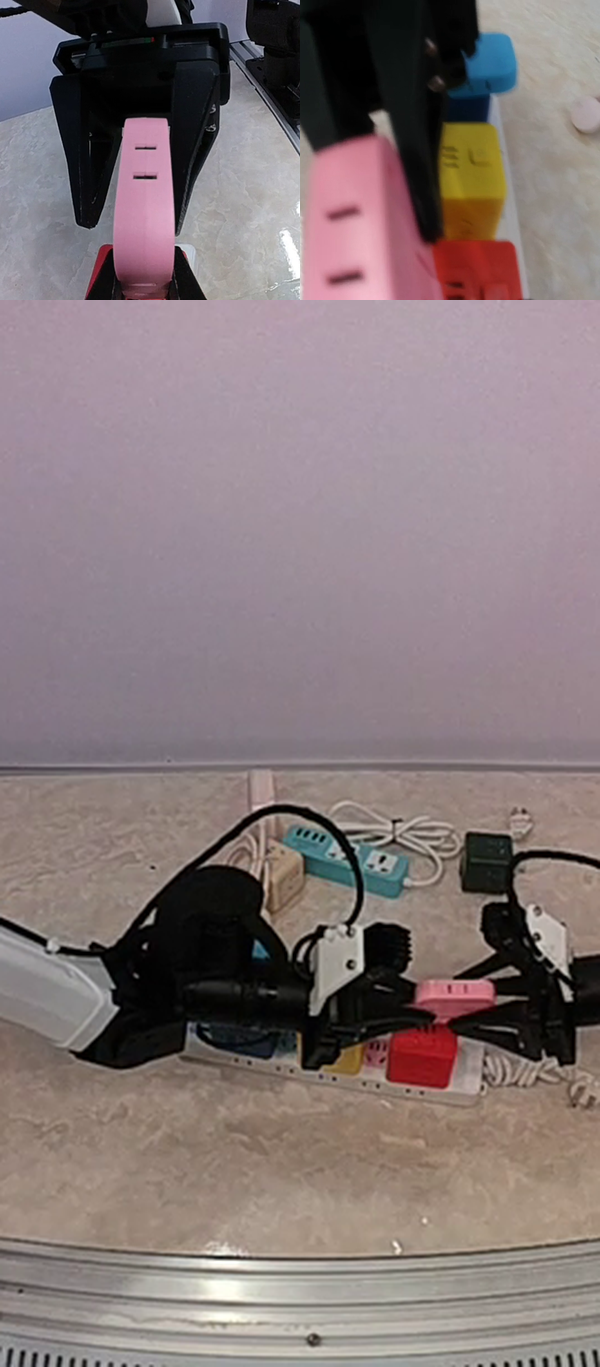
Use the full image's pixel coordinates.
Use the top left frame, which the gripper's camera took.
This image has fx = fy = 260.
**What is the current distance between the fingertips and the pink plug at pixel x=141, y=210?
A: 3.9 cm B: 1.8 cm C: 8.6 cm**
A

